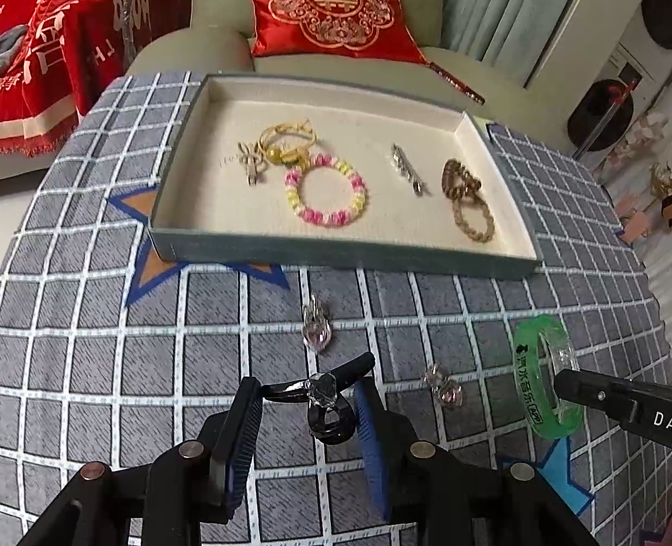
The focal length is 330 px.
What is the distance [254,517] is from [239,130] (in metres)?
0.301

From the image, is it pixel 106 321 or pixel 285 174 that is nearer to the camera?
pixel 106 321

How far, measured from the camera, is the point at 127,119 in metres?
0.273

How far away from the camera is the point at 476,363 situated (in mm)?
215

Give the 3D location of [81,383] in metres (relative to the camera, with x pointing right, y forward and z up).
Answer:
(-0.153, 0.150, -0.064)

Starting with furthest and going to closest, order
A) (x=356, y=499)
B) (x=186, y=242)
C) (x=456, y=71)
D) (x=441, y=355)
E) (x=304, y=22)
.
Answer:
(x=456, y=71), (x=304, y=22), (x=441, y=355), (x=186, y=242), (x=356, y=499)

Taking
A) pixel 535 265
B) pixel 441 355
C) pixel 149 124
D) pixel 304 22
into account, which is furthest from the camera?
pixel 304 22

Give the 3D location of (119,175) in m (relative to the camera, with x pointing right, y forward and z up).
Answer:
(-0.180, 0.232, 0.087)

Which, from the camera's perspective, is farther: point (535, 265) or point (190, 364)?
point (535, 265)

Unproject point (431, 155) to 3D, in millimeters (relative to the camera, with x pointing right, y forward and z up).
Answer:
(99, 322, 121)

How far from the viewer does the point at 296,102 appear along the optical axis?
32.1cm

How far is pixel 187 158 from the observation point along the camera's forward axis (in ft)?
0.788

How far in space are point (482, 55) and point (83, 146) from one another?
44.01 inches

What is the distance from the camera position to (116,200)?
219 mm

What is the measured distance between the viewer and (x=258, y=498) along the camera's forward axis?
14.4cm

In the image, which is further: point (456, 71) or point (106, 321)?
point (456, 71)

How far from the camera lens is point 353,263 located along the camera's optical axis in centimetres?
22.2

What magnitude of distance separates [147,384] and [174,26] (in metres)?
1.246

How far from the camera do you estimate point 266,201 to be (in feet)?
0.787

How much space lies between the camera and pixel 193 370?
172mm

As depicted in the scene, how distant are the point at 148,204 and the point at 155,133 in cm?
9.7

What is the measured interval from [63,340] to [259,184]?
7.16 inches

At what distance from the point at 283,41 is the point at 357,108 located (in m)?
0.440
